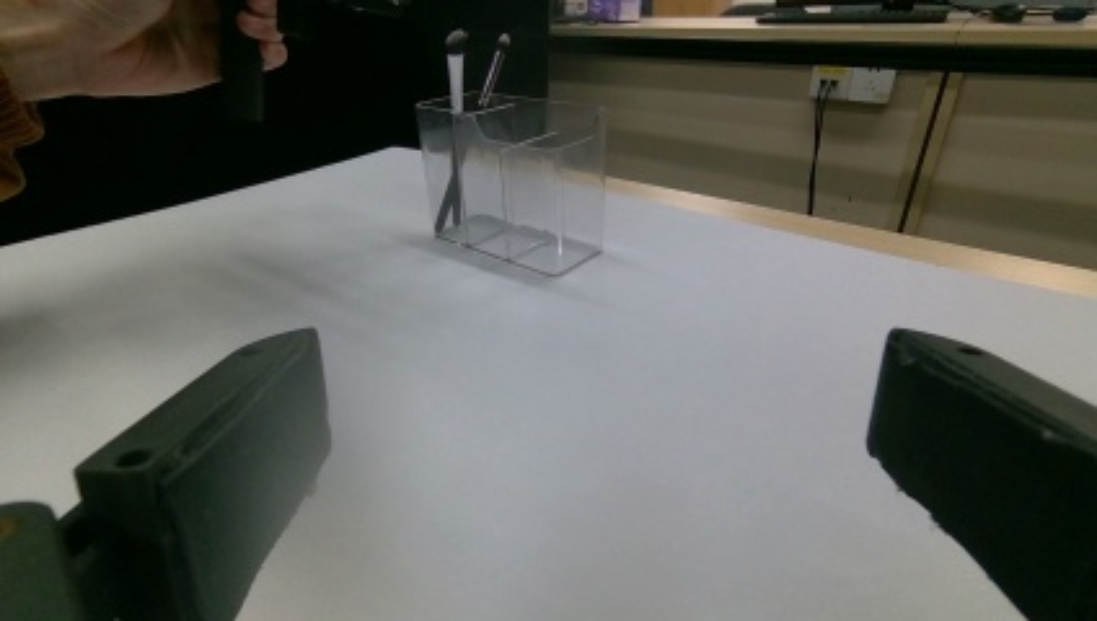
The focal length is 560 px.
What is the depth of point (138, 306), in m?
0.359
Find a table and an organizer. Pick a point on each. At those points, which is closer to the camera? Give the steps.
Table: pixel (596, 477), depth ≈ 22.2 cm
Organizer: pixel (518, 182), depth ≈ 35.5 cm
Compare the depths: 22.2 < 35.5
Closer: table
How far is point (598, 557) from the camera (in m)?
0.191
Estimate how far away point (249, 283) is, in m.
0.383
